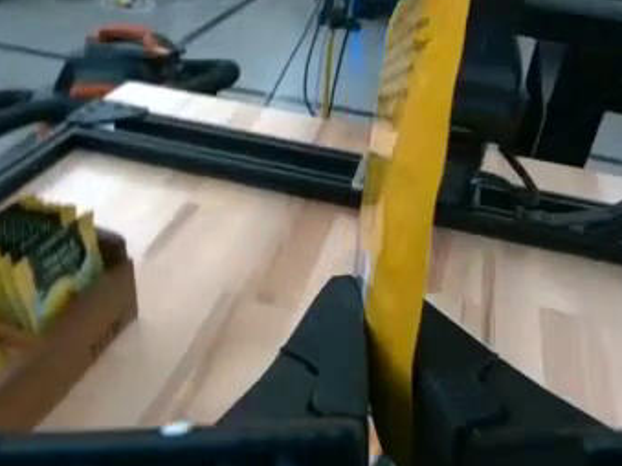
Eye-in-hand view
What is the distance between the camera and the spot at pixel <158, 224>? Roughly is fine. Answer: ~50 cm.
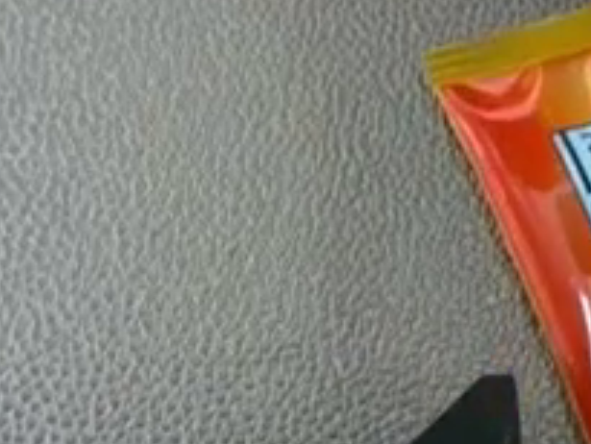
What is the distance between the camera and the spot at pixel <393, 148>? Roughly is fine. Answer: ~13 cm.
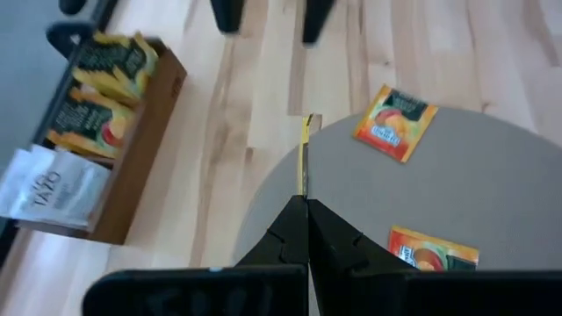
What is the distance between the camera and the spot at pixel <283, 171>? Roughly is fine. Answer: ~32 cm.
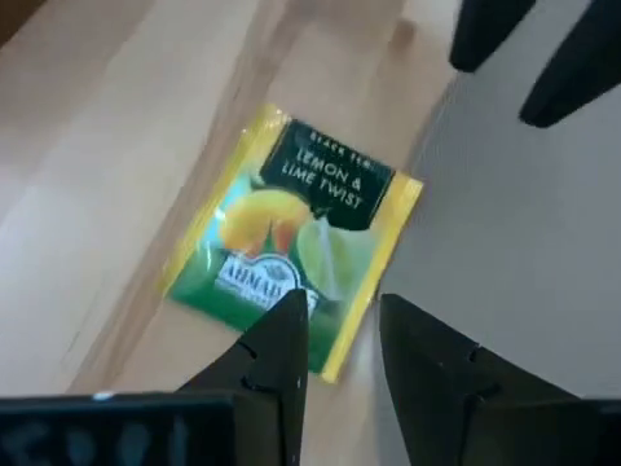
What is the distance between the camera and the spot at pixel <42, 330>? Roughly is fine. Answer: ~13 cm.
